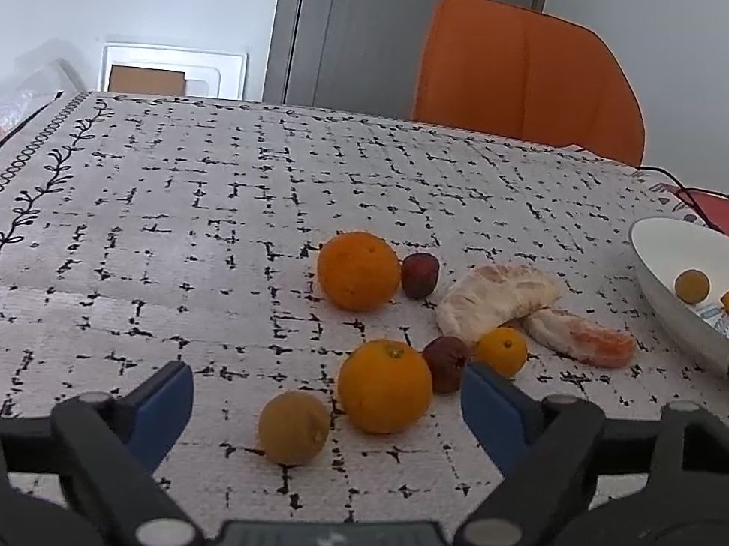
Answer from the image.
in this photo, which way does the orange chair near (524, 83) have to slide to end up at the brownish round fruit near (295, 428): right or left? Left.
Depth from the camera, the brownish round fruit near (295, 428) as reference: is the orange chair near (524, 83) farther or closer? Farther.
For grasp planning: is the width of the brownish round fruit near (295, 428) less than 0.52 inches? No.
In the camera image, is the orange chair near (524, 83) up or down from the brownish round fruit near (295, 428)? Up.
